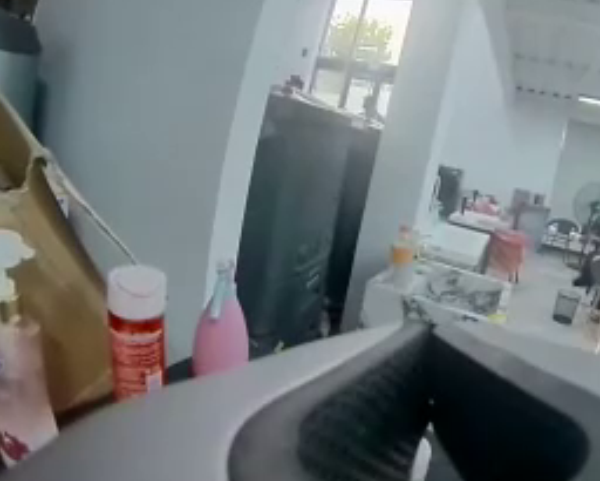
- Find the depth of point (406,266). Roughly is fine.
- About 1.17 metres.
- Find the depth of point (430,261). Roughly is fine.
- About 1.50 metres.
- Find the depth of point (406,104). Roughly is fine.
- About 1.41 metres.
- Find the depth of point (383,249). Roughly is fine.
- About 1.59 metres.
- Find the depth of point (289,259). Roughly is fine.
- About 1.28 metres.
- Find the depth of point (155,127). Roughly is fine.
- About 0.97 metres.
